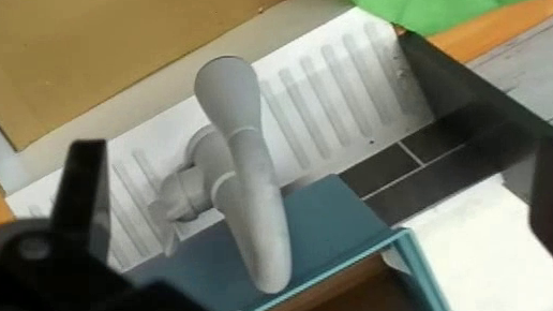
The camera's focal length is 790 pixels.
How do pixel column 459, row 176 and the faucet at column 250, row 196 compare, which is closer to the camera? The faucet at column 250, row 196
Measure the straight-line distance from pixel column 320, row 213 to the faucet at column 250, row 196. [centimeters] 14.9 centimeters
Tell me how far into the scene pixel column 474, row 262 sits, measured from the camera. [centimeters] 72.4 centimeters
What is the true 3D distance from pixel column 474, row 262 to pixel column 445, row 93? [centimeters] 19.8 centimeters
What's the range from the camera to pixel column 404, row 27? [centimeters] 61.0 centimeters
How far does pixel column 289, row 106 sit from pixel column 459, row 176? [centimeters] 13.6 centimeters
